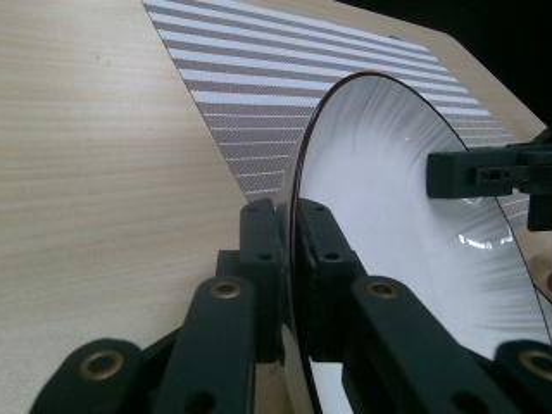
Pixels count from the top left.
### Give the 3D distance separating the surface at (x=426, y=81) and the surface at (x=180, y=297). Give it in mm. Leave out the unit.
448

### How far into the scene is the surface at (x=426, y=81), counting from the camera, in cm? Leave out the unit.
48.9

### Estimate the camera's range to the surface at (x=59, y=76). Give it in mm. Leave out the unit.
200

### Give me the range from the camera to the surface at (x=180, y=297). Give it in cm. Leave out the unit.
16.1

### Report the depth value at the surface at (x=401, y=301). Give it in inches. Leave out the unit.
2.7

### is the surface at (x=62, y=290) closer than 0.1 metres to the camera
no

